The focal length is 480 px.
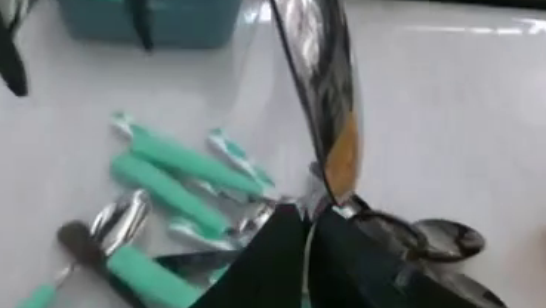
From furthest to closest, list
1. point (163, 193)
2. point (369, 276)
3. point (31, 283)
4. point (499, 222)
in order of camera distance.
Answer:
point (499, 222), point (163, 193), point (31, 283), point (369, 276)

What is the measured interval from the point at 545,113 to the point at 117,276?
439 millimetres

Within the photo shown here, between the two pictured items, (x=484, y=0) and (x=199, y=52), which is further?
(x=484, y=0)

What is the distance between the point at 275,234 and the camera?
8.7cm

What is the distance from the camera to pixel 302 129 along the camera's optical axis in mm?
431

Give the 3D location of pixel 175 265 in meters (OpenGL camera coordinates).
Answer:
(-0.063, -0.072, -0.307)

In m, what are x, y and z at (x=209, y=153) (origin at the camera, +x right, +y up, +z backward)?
(-0.053, 0.001, -0.396)

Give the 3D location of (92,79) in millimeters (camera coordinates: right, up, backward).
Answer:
(-171, 71, -444)

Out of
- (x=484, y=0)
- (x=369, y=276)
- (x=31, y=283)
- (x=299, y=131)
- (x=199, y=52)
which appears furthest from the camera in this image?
(x=484, y=0)

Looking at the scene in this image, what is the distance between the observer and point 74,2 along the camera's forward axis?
0.447 m

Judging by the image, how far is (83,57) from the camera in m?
0.467

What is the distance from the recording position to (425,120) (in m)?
0.463

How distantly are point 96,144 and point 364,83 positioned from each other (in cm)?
26.9

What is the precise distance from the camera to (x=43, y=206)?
0.335 meters

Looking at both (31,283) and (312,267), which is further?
(31,283)

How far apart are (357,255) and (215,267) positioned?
0.243m

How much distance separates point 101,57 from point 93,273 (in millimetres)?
251

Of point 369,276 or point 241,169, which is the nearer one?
point 369,276

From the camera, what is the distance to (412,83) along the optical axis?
50.2cm

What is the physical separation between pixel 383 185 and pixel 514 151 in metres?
0.143

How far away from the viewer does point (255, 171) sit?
0.372 m

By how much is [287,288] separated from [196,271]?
0.250 m

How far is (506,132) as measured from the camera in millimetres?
464
